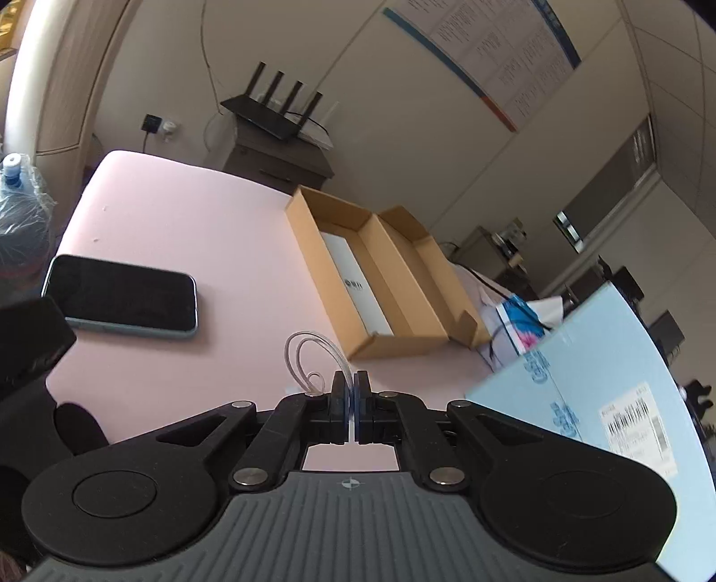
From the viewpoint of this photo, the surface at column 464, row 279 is 3 ft away.
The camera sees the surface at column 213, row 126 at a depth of 4 ft.
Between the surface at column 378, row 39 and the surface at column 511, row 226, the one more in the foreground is the surface at column 378, row 39.
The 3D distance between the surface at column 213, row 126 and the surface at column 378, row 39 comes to 3 ft.
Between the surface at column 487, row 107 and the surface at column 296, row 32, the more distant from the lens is the surface at column 487, row 107.
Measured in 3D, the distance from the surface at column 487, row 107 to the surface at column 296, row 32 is 4 ft.
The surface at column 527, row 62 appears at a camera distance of 4 ft.
